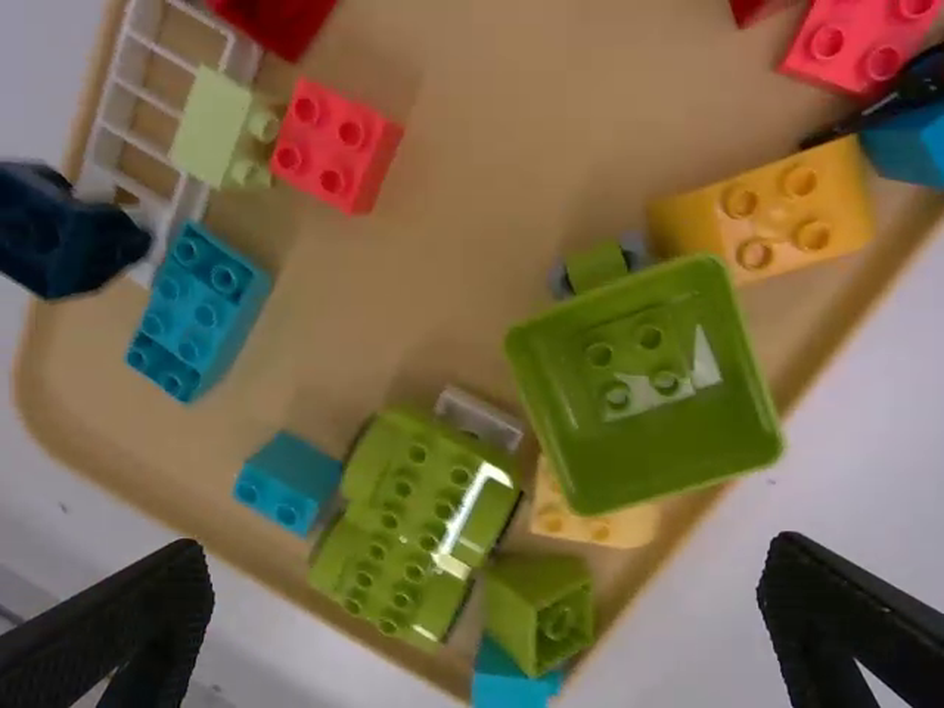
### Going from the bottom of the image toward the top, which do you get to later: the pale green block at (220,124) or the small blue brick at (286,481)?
The pale green block

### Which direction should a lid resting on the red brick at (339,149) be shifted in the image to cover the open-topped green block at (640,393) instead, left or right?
Right

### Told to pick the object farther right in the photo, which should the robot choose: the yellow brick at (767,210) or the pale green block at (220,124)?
The yellow brick

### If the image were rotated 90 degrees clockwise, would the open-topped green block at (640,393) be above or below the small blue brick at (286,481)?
Below

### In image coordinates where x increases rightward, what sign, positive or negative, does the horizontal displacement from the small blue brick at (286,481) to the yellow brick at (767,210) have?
Positive

